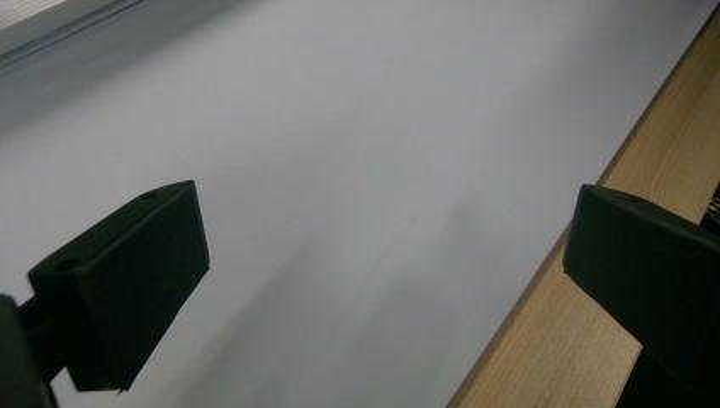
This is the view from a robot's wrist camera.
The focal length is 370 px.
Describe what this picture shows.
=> Two black gripper fingers are held open over an empty, pale grey surface, with a strip of light wood running along the right side.
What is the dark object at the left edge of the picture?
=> It is a black gripper finger with a blocky, angled shape.
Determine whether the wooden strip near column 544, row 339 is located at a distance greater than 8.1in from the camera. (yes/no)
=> No.
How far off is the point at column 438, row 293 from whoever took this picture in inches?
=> 5.0in.
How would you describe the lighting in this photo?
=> The lighting is rather dim, with soft shadows falling across the pale surface.
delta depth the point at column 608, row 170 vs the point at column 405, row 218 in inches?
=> 1.0in.
